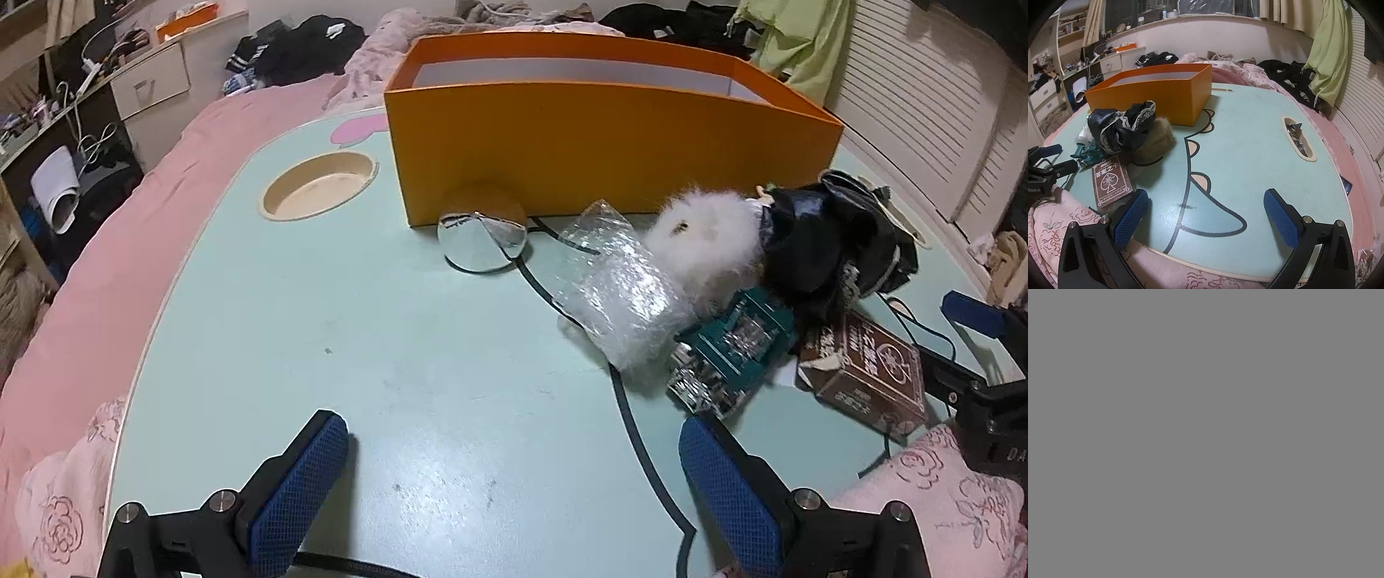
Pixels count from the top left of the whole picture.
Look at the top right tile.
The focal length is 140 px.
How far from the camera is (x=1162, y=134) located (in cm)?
14.0

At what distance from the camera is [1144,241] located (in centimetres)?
8.2

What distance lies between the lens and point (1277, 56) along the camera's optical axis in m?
0.928

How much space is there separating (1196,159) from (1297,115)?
0.214 metres

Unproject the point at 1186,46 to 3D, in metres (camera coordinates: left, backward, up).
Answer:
(0.187, -1.075, 1.055)

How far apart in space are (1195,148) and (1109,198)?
10.7 cm

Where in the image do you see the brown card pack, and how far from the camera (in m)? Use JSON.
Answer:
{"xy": [1111, 185], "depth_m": 0.093}

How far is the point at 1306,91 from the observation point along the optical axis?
80.6 cm

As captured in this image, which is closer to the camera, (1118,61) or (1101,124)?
(1101,124)

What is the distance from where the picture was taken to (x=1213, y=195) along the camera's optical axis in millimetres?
116

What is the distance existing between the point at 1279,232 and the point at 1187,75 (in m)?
0.271

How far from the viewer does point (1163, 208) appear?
0.106 meters

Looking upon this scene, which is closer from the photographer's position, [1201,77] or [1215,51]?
[1201,77]

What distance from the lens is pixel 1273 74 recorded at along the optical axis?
916mm

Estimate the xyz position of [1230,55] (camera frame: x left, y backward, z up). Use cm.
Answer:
(-23.3, -103.2, 88.2)

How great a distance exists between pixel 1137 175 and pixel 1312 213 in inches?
7.21

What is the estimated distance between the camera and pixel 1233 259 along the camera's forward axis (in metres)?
0.074

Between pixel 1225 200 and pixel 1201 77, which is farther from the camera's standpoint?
pixel 1201 77
